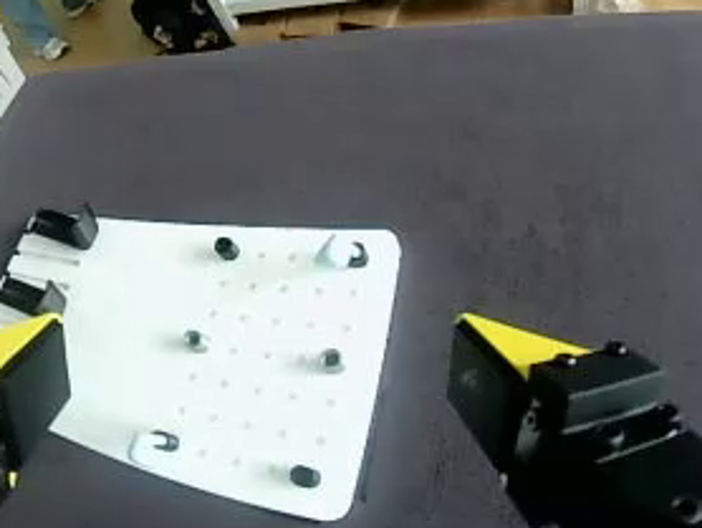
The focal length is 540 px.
Question: What's the depth of the point at (114, 261) in this frame?
(A) 0.34 metres
(B) 0.53 metres
Answer: A

Question: What's the depth of the point at (309, 473) in this frame?
(A) 0.43 metres
(B) 0.24 metres
Answer: B

Question: What's the depth of the point at (31, 312) in this frame?
(A) 1.48 metres
(B) 3.21 metres
(C) 0.32 metres
(D) 0.68 metres
Answer: C

Question: What's the depth of the point at (167, 286) in this frame?
(A) 0.15 metres
(B) 0.32 metres
Answer: B

